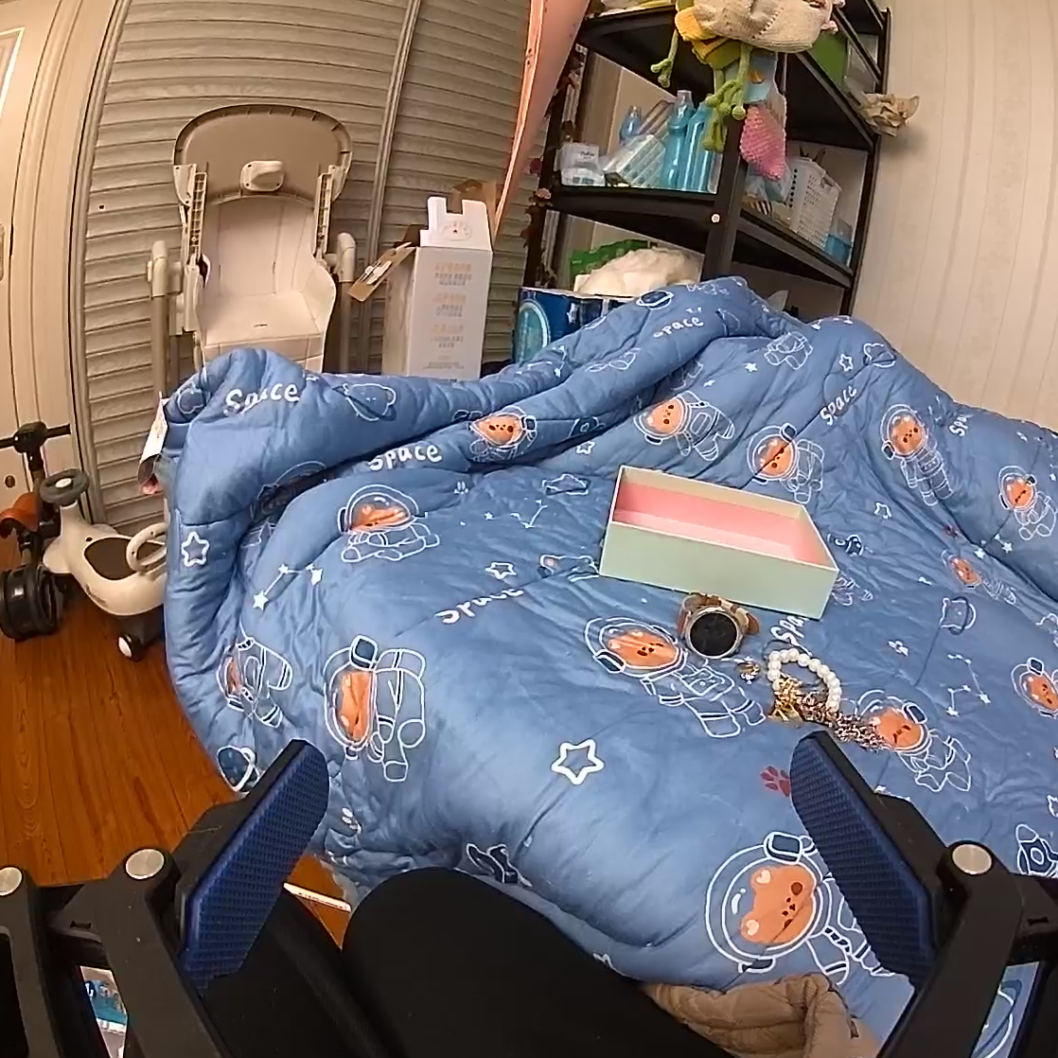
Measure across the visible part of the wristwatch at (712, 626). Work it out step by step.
Actual span ≈ 5.1 cm
Opposite edges: (679, 612), (743, 639)
Span in the image = √((743 − 679)² + (639 − 612)²) = 69 px
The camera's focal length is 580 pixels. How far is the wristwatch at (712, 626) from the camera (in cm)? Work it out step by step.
Distance = focal length × actual span / span in the image = 580 × 5.1 / 69 = 42.9 cm
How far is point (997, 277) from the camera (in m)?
1.051
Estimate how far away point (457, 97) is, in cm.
136.5
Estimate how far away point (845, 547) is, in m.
0.619
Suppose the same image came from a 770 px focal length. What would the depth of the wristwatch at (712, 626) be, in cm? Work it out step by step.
Distance = focal length × actual span / span in the image = 770 × 5.1 / 69 = 56.9 cm
